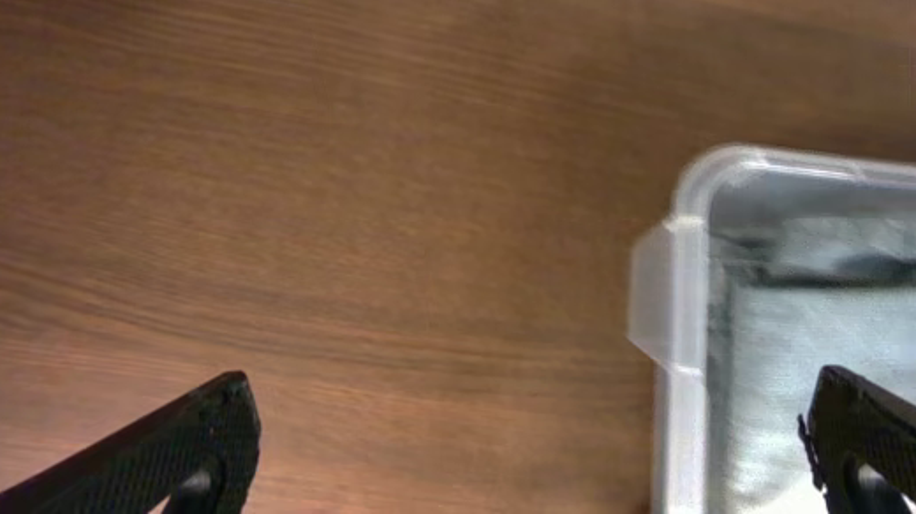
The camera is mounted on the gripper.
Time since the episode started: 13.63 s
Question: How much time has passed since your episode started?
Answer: 13.63 seconds have passed since the episode started.

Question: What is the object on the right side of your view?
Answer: It is a clear plastic container.

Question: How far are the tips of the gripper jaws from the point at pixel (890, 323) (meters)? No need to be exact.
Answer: 0.20

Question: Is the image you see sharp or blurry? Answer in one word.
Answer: Blurry

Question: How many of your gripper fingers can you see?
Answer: Two of my gripper fingers are visible.

